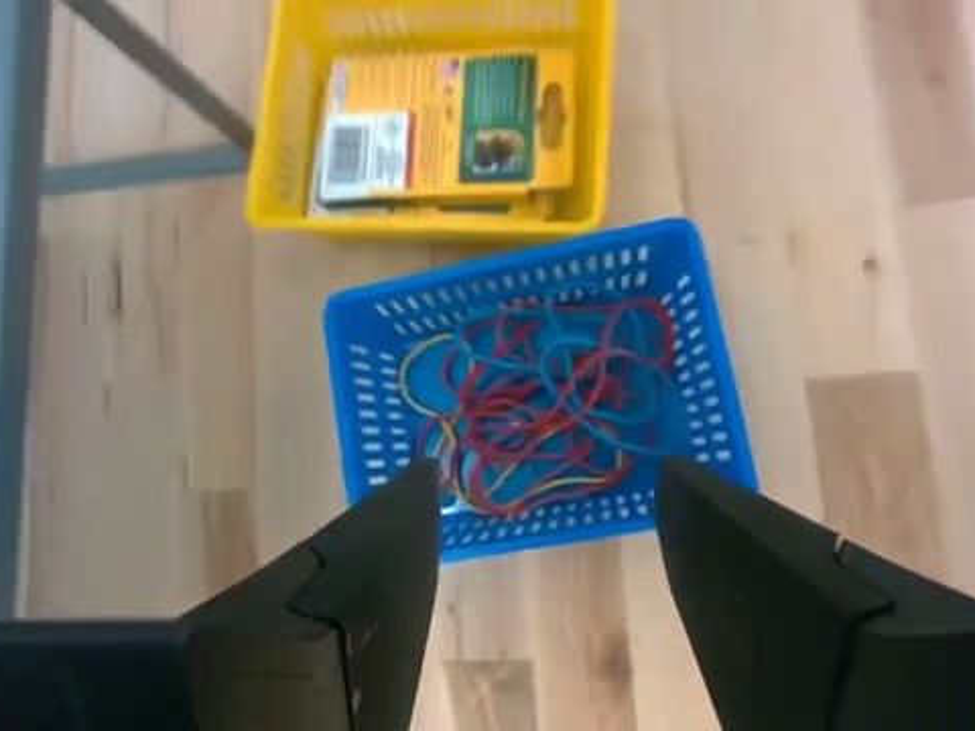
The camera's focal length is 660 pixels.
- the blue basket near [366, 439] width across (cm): 15.3
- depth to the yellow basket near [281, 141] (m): 0.295
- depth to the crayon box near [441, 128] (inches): 11.7
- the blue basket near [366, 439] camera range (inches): 10.8
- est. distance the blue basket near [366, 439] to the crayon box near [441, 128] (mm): 143
